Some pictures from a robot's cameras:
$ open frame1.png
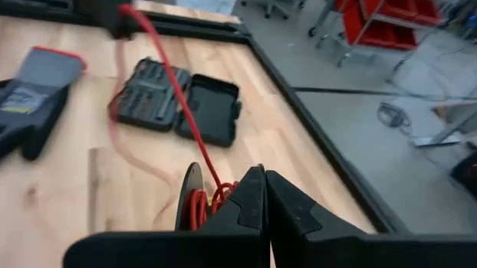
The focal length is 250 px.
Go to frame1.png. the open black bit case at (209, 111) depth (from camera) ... 42.3 cm
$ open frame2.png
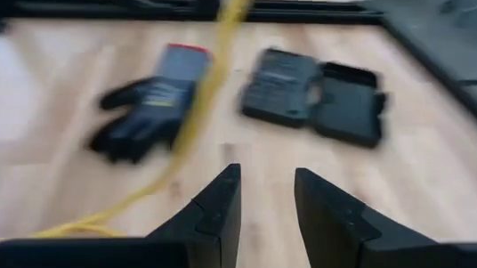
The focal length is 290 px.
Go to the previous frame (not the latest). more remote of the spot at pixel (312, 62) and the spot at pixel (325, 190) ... the spot at pixel (312, 62)
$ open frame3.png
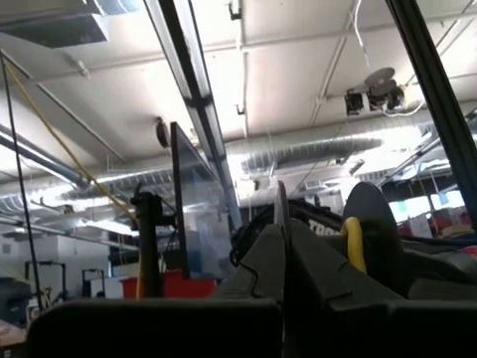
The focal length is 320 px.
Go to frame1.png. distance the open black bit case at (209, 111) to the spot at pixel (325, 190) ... 22.6 cm
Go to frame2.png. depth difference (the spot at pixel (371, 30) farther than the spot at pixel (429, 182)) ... 27.5 cm
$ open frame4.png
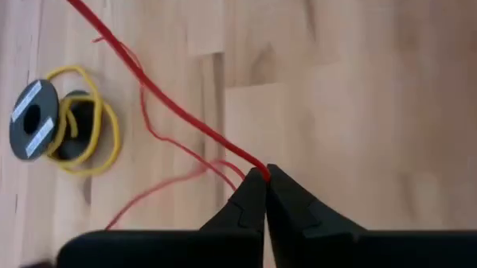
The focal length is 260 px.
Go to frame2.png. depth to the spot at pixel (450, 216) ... 28.8 cm
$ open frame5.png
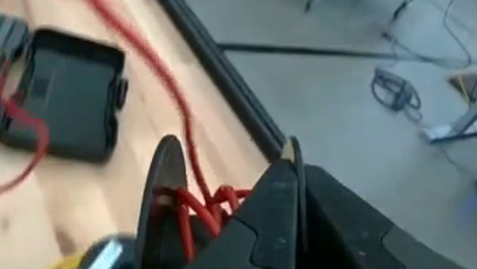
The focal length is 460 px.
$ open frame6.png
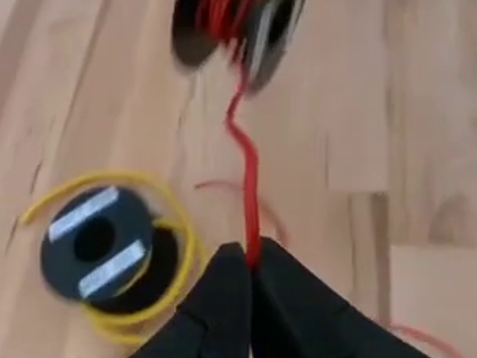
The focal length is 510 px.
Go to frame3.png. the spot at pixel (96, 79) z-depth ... 308.9 cm
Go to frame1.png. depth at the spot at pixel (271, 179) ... 9.1 cm
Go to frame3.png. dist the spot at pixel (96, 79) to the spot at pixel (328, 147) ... 286.4 cm
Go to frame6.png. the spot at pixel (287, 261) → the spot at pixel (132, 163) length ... 25.6 cm
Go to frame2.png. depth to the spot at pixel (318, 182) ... 8.9 cm
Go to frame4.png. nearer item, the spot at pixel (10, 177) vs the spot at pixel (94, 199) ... the spot at pixel (94, 199)
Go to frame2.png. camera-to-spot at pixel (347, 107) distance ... 39.4 cm
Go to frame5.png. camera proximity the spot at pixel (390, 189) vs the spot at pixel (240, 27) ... the spot at pixel (390, 189)
